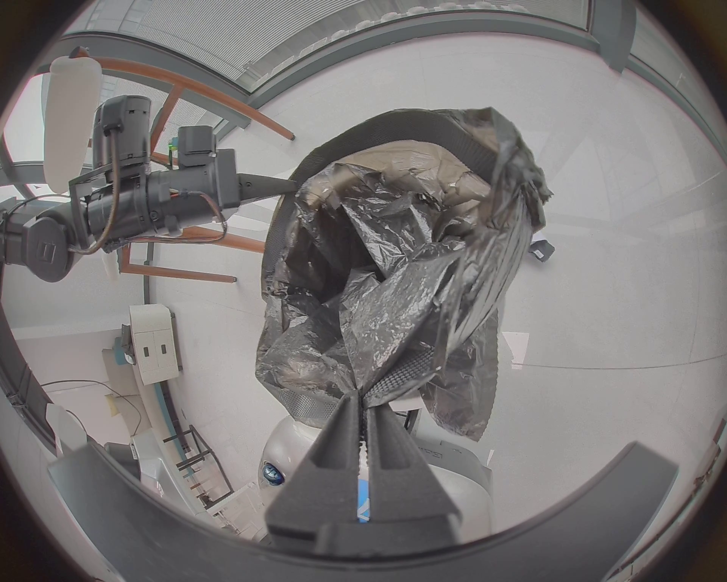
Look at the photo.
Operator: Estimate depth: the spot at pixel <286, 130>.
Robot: About 49.0 cm.
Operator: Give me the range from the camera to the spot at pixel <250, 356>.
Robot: About 67.2 cm.
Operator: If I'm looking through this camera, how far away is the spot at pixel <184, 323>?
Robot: About 105.7 cm.
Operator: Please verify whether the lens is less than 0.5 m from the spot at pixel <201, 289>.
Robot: No.
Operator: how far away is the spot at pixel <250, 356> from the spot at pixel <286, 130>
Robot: About 81.0 cm.
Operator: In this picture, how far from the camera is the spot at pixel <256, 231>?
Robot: About 61.9 cm.
